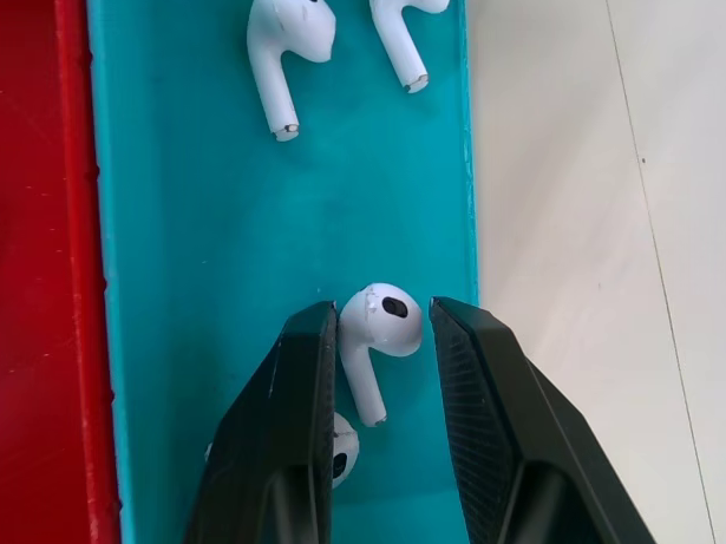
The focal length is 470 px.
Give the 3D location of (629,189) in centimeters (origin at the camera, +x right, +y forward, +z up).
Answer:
(7.8, 13.6, 2.4)

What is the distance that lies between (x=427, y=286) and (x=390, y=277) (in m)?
0.010

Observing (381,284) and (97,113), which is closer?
(97,113)

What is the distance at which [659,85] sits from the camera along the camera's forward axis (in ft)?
0.456

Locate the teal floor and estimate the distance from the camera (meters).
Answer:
(223, 217), 0.100 meters

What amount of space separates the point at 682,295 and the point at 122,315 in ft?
0.495

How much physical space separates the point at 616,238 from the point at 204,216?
0.371 ft

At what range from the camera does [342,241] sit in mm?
111

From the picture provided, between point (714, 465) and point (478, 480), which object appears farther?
point (714, 465)

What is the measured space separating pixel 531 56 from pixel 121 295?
0.119 m

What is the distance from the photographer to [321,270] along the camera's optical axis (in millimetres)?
107

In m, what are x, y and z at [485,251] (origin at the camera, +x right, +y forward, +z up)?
(0.033, 0.126, 0.005)

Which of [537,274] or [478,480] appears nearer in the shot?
[478,480]

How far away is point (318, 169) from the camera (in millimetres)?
110

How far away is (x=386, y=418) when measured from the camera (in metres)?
0.106

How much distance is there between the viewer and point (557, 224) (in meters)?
0.130

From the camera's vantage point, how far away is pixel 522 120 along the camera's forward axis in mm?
128

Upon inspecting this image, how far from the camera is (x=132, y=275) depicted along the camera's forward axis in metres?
0.074

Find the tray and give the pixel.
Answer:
(177, 229)
